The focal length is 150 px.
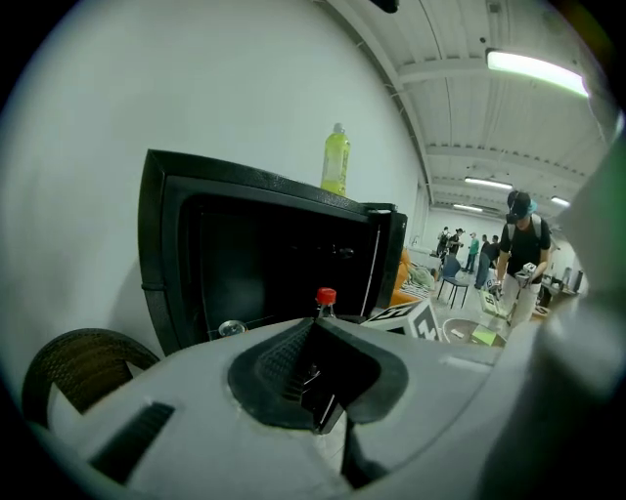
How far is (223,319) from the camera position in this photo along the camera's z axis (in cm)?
41.6

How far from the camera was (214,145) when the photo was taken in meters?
0.358

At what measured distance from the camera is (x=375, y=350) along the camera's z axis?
0.062 metres

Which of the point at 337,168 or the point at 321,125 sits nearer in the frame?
the point at 337,168

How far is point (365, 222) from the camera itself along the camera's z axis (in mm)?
285

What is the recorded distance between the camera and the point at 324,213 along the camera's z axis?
20.2 centimetres

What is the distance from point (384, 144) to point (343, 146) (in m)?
1.367

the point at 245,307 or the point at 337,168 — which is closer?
the point at 337,168

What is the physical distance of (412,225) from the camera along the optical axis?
9.546 feet

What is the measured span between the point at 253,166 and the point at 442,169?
4.585m

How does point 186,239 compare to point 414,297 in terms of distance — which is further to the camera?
point 414,297

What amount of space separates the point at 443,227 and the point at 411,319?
274.14 inches

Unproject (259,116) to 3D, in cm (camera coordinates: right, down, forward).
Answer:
(-19.9, -48.8, 42.4)

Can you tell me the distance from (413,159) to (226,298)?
3282mm

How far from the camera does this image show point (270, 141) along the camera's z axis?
1.591ft

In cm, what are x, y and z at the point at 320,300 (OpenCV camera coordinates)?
(1.1, 8.1, 21.6)

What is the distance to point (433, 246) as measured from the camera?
16.422ft

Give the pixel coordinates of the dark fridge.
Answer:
[265, 255]
